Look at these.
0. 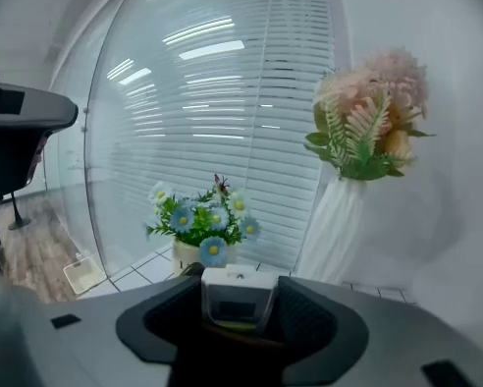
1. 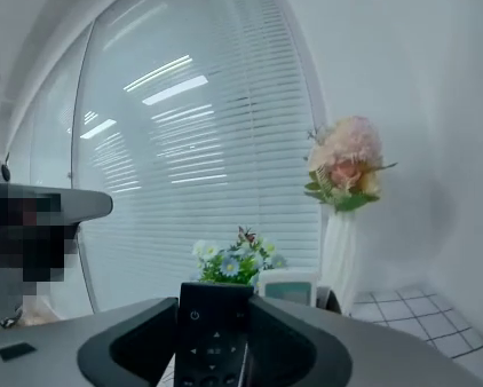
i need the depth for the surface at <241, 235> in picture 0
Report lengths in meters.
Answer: 0.206 meters
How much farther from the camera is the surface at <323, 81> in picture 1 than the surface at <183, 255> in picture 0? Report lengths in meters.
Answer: 0.156 meters
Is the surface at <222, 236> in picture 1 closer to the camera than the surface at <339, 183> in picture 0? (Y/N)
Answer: N
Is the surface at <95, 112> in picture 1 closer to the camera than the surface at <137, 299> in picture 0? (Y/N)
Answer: N
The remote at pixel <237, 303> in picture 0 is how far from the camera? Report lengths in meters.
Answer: 0.086 meters
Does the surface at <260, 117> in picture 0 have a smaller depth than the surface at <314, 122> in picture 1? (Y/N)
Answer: Y
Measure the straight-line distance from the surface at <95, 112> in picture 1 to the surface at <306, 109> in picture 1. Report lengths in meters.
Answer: 0.887 meters
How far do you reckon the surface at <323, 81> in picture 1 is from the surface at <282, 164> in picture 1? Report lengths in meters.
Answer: 0.227 meters
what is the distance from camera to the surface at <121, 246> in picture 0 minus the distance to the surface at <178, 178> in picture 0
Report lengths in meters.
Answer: 0.181 meters
